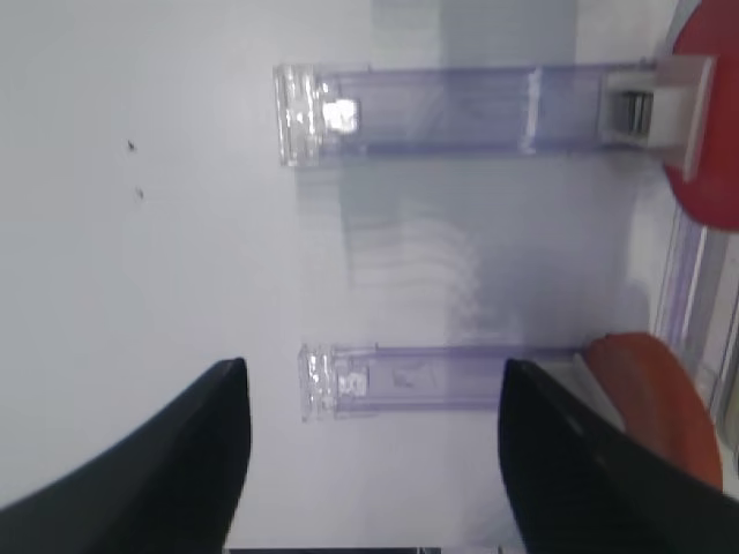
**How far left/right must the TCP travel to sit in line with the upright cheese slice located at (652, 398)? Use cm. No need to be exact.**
right by 9 cm

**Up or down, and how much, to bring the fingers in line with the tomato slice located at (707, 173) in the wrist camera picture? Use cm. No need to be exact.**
up by 3 cm

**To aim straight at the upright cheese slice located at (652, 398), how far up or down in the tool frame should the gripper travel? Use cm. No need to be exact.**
down by 4 cm

